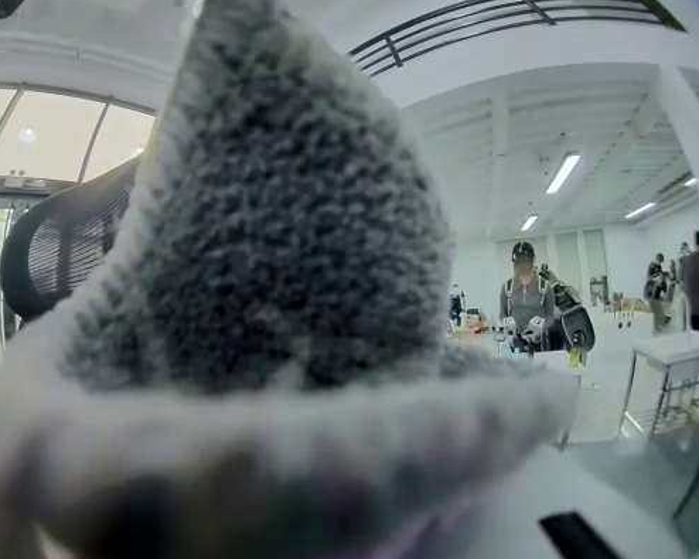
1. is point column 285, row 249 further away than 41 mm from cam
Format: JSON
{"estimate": true}
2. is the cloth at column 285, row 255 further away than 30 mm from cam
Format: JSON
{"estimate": true}
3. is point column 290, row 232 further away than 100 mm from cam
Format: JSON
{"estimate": false}
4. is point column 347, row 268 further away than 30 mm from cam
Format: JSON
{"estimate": true}
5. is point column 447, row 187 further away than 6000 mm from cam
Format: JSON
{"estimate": false}
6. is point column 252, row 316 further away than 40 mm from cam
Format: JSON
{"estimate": true}
